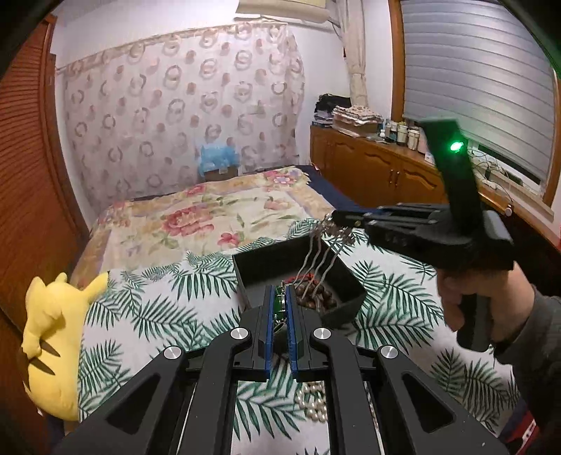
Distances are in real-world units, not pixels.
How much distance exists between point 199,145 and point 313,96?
125.5 centimetres

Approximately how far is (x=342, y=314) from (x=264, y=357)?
18.5 centimetres

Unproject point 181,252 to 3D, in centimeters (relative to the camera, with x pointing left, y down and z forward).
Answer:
(40.1, 5.6, 80.7)

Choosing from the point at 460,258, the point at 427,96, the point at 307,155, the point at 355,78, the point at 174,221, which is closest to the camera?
the point at 460,258

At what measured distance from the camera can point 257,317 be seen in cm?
9.5

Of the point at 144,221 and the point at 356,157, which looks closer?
the point at 144,221

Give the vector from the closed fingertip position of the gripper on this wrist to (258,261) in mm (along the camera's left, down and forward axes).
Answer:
(30, -2, 170)

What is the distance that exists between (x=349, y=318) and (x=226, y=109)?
6.499 feet

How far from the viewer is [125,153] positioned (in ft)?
4.744

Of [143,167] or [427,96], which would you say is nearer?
[427,96]

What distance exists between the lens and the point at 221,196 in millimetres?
1186

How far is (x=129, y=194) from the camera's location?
165.8cm

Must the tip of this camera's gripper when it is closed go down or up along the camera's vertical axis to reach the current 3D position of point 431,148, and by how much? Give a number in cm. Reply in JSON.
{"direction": "up", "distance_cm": 8.9}

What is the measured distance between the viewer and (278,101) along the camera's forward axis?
1749mm

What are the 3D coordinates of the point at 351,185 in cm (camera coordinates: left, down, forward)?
(-61.7, -46.3, 177.3)

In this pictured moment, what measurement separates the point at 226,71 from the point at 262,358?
2100 millimetres

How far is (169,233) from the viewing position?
3.015 ft

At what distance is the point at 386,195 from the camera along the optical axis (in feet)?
4.664

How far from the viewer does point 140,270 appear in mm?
686

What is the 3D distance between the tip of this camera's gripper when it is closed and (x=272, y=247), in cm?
17.1

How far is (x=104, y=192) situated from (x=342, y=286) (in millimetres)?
2220

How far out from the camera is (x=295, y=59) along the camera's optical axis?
1.543 metres

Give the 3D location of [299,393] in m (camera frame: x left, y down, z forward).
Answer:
(-0.021, 0.167, 0.187)

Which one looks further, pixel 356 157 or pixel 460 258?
pixel 356 157

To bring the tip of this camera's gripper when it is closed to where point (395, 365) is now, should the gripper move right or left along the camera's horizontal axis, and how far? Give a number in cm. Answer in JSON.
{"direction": "right", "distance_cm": 4.0}

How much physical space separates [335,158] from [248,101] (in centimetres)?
97.6

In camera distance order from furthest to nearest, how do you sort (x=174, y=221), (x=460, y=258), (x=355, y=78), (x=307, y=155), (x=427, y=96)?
(x=307, y=155)
(x=355, y=78)
(x=427, y=96)
(x=174, y=221)
(x=460, y=258)
